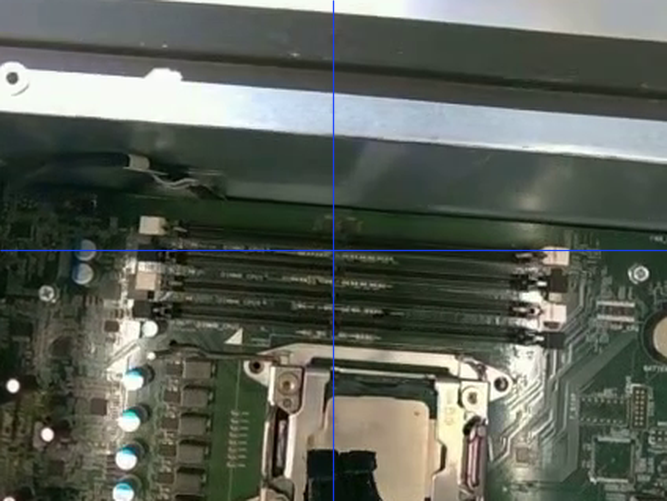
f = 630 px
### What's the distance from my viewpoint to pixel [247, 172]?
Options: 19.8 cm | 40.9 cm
19.8 cm

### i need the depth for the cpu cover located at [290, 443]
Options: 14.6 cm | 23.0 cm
23.0 cm

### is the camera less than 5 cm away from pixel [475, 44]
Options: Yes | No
No

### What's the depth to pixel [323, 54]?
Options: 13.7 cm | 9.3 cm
9.3 cm

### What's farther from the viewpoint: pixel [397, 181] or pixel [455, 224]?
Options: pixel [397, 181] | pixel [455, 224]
pixel [455, 224]

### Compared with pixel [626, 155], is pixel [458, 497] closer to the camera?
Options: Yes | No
No

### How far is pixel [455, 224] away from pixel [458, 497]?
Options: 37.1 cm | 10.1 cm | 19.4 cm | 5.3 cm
10.1 cm

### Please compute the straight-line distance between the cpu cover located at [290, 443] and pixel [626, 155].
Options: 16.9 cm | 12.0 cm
16.9 cm

